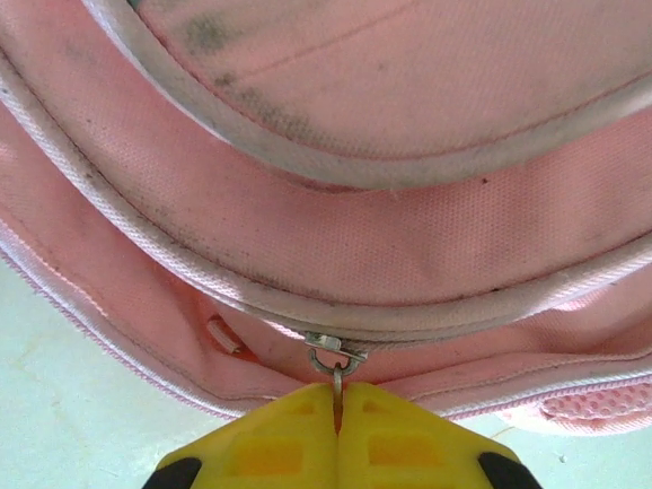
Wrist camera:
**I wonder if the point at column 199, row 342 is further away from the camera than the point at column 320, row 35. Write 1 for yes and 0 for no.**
1

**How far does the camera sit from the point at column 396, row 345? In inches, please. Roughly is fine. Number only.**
4

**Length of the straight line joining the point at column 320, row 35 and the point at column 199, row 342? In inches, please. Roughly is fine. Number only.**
3

